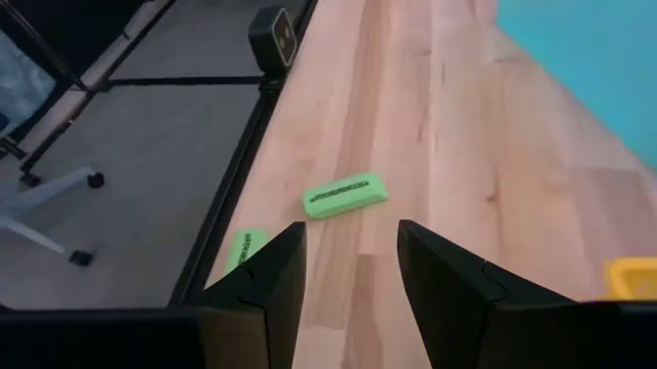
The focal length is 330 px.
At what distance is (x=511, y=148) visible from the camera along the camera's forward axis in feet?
0.804

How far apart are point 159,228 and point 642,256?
139.2 cm

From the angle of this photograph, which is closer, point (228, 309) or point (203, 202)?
point (228, 309)

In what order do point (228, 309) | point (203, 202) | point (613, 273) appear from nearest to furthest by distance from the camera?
point (228, 309)
point (613, 273)
point (203, 202)

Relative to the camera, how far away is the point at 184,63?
200.3 centimetres

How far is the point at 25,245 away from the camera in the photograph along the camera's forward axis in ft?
4.450

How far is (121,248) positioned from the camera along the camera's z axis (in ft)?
4.157

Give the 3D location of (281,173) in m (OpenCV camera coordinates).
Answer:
(-0.035, -0.007, 0.266)

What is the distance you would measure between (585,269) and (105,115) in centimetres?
215.4

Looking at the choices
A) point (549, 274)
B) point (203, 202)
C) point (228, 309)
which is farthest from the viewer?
point (203, 202)

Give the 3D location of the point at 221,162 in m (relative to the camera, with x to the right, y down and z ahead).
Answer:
(-0.456, -0.086, 1.456)

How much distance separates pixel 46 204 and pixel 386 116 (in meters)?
1.769

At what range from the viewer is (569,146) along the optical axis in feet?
0.782

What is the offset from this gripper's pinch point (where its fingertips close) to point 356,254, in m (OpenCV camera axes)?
(0.009, 0.028, 0.106)

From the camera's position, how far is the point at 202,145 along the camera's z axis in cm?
154.2

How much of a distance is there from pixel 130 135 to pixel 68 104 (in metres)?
0.639

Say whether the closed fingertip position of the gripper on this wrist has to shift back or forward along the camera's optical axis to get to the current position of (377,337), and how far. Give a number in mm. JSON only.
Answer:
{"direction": "forward", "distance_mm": 75}

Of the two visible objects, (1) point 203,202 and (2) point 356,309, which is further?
(1) point 203,202

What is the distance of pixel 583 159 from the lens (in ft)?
0.755

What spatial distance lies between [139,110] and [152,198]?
2.191 ft

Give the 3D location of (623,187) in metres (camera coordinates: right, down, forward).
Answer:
(0.192, 0.003, 0.213)

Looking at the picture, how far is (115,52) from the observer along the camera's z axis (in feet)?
7.333

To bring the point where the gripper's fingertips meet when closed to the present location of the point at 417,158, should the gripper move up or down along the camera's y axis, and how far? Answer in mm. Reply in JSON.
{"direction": "up", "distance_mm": 37}

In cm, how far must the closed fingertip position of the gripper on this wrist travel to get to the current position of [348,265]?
10.8

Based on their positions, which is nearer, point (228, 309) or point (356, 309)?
point (228, 309)

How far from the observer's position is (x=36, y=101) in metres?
1.852

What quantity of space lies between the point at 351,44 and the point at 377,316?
28.1 cm
